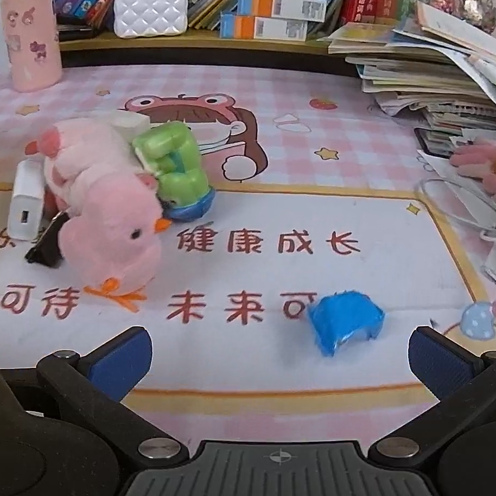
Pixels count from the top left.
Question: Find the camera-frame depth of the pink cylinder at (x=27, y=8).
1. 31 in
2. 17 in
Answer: 2

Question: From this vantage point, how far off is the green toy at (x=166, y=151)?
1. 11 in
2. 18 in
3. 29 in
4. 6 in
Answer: 1

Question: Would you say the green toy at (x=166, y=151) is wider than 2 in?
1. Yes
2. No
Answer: 2

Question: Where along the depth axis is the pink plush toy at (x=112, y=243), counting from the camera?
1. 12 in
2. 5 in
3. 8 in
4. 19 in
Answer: 3

